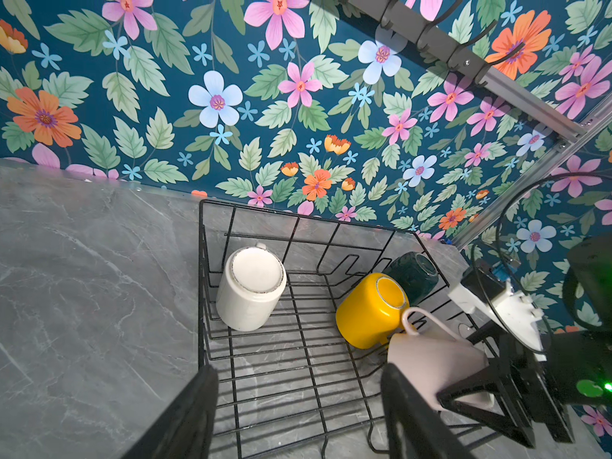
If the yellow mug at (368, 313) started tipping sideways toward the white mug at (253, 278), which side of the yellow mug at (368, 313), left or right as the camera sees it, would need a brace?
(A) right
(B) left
(B) left
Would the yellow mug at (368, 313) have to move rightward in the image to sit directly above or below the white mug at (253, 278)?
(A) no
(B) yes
(A) no
